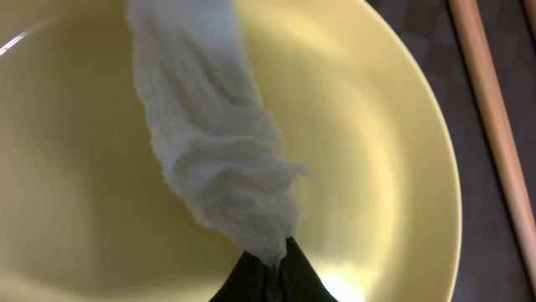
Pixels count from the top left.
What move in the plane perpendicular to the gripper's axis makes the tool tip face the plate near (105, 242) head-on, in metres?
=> left by 0.057; up by 0.002
